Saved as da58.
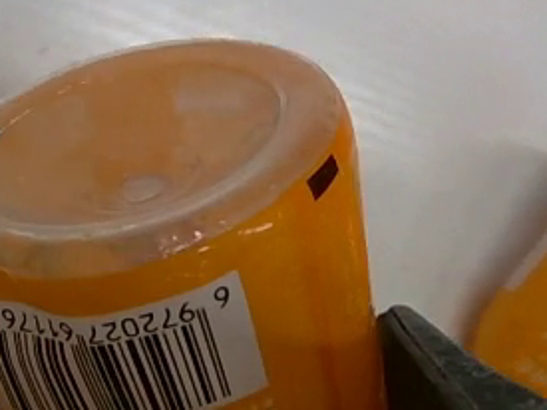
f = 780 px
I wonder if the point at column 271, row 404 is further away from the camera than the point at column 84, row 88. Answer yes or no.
no
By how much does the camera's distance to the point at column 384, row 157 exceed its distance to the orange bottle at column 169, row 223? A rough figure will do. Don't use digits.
sixteen centimetres
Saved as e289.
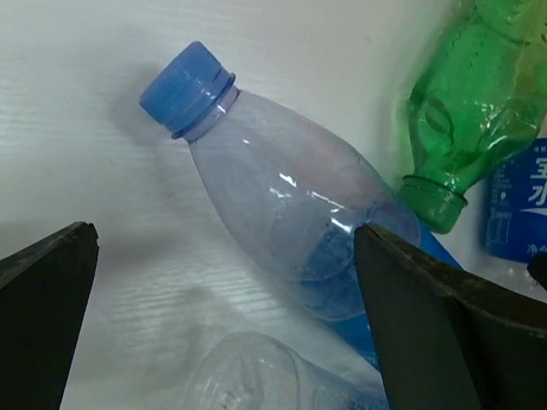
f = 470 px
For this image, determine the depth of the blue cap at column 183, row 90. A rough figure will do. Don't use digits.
fifteen centimetres
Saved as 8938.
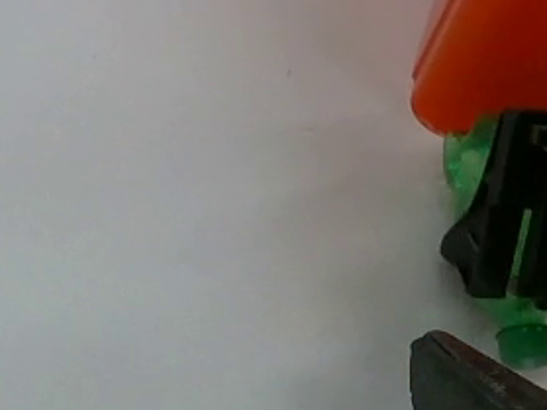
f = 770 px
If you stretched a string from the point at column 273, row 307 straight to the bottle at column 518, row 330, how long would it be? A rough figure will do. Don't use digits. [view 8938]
fourteen centimetres
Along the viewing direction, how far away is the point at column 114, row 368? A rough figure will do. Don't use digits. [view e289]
nineteen centimetres
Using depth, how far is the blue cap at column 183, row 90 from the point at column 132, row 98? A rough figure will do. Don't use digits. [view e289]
four centimetres
